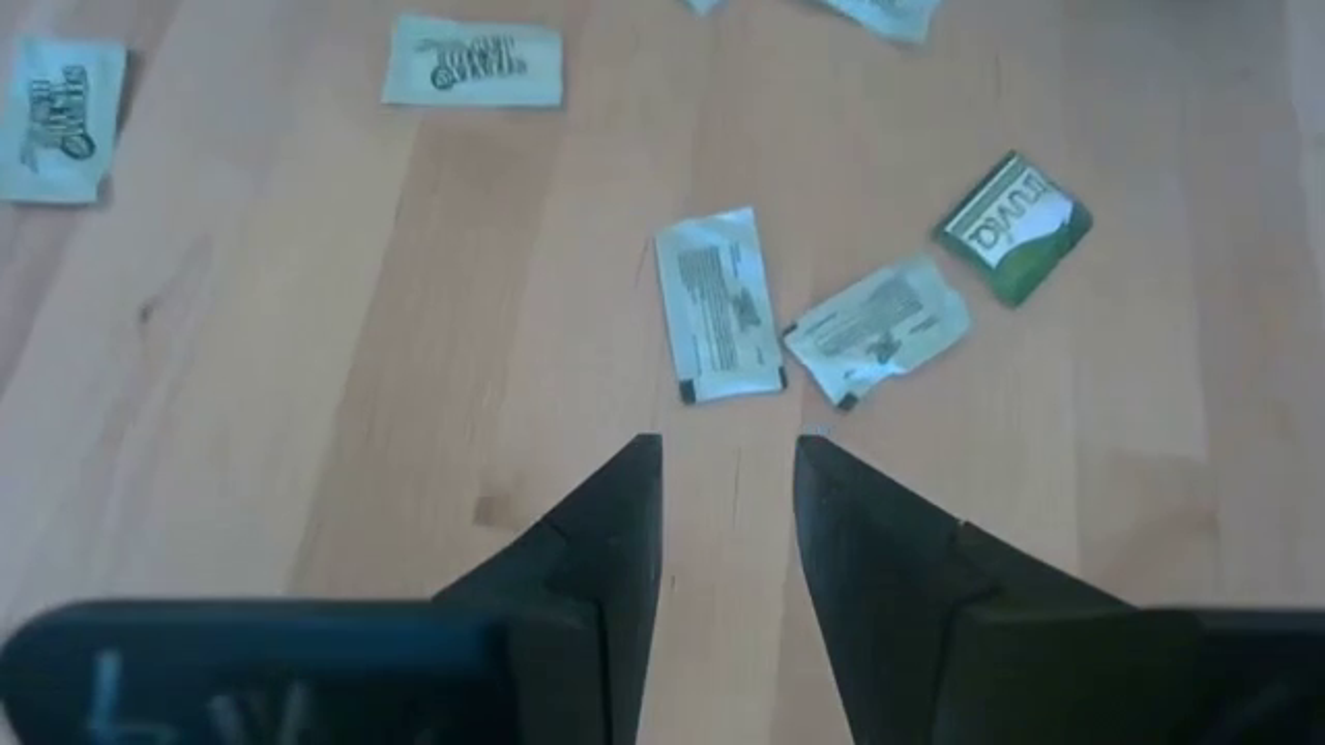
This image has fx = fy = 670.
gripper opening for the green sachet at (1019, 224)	3.9 centimeters
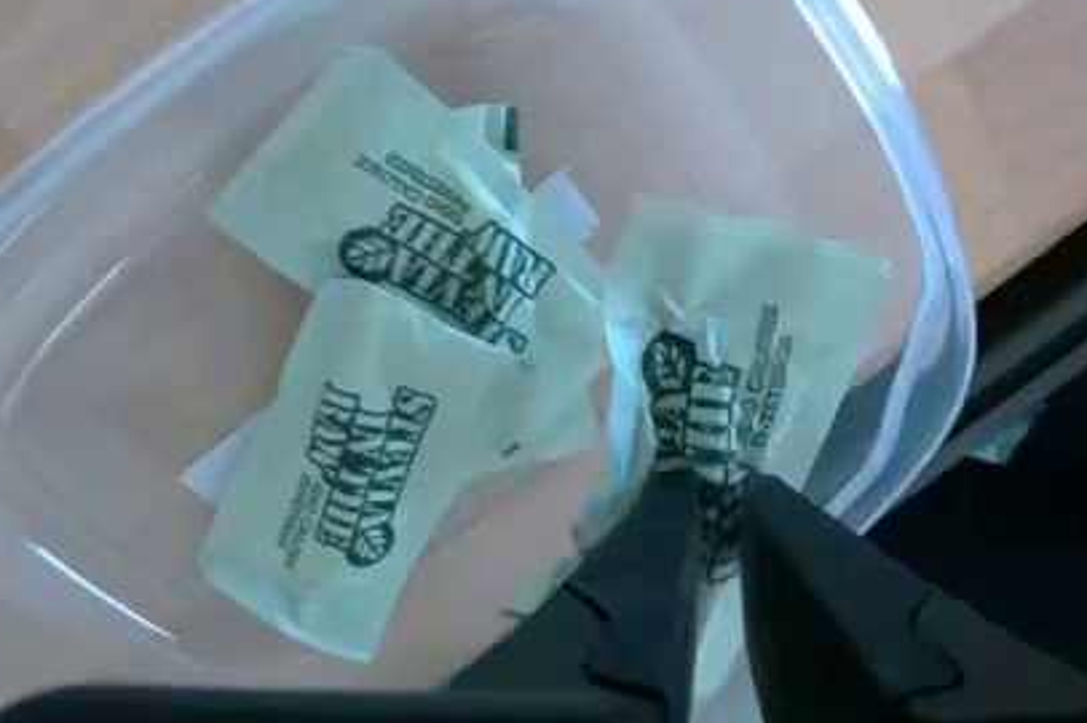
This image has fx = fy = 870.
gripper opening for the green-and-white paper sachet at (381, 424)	3.3 centimeters
